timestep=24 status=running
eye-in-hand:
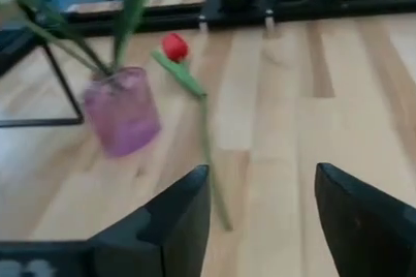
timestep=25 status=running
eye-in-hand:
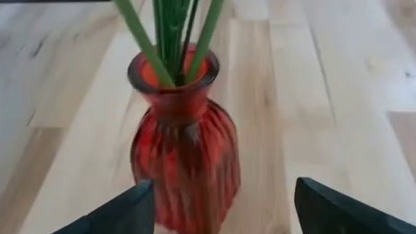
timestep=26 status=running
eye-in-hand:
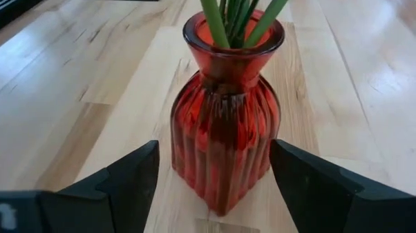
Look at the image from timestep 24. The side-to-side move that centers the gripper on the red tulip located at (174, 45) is 96mm left.
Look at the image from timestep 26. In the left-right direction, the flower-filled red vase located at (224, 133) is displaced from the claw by 4mm right.
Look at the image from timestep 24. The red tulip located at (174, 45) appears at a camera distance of 456mm.
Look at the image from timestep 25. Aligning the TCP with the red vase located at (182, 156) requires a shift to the left.
